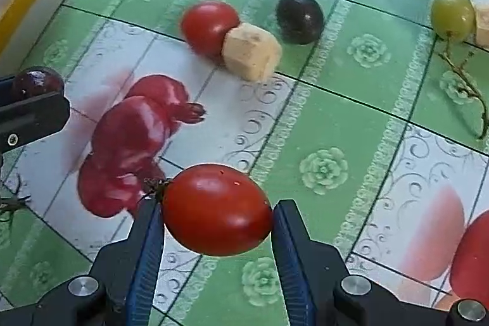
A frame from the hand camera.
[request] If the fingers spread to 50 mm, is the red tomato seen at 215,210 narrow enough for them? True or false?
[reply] true
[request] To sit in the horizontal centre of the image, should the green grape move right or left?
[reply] left
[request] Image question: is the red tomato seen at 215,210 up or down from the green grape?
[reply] down
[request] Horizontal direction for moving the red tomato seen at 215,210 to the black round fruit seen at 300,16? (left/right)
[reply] right
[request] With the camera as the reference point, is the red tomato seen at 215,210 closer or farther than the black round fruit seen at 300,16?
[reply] closer
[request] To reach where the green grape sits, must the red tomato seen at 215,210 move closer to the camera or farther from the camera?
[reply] farther
